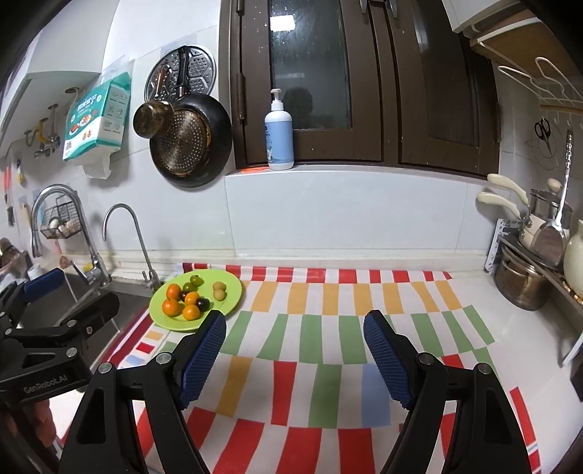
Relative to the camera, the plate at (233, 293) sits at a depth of 18.5 inches.
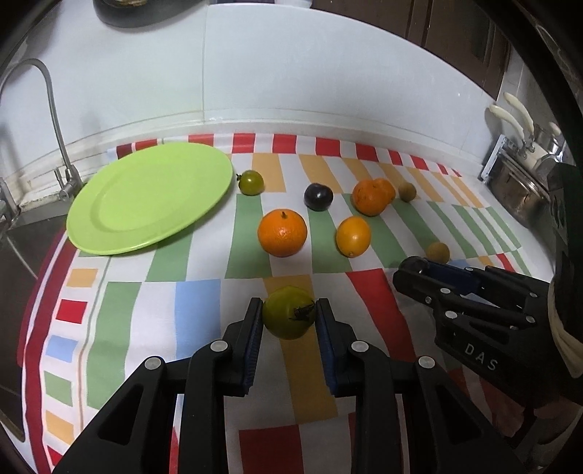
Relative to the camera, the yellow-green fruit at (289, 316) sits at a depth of 4.3 inches.
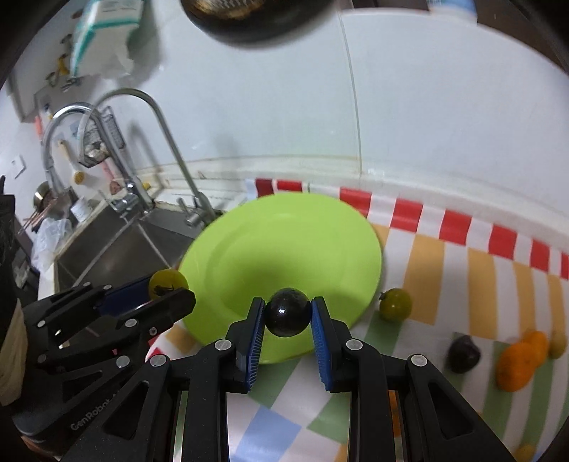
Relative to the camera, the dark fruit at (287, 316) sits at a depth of 4.3 inches.
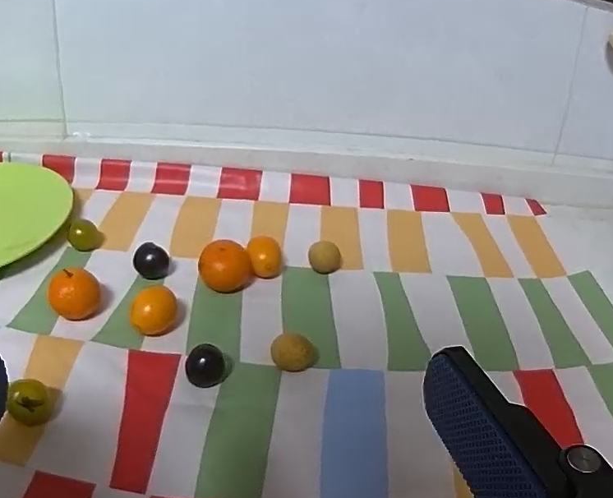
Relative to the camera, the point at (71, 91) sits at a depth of 19.6 inches.
